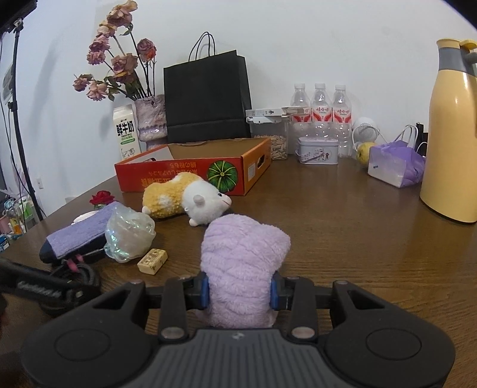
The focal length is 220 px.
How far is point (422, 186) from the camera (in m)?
0.308
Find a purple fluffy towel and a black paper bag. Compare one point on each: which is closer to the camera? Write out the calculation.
Purple fluffy towel: at (244, 251), depth ≈ 11.5 cm
Black paper bag: at (207, 92), depth ≈ 55.2 cm
Comparison: 11.5 < 55.2
Closer: purple fluffy towel
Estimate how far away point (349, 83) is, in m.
0.524
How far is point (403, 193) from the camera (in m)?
0.346
